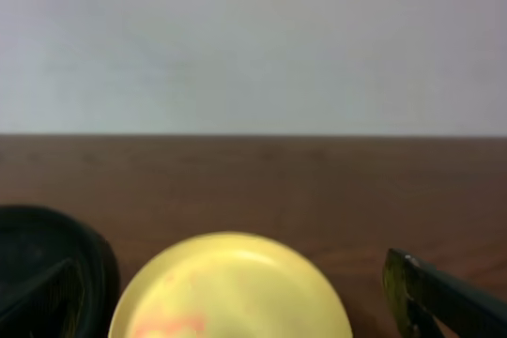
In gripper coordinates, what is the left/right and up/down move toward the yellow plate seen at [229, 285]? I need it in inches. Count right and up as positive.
(0.2, -6.2)
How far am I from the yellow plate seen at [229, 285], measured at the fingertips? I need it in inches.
8.6
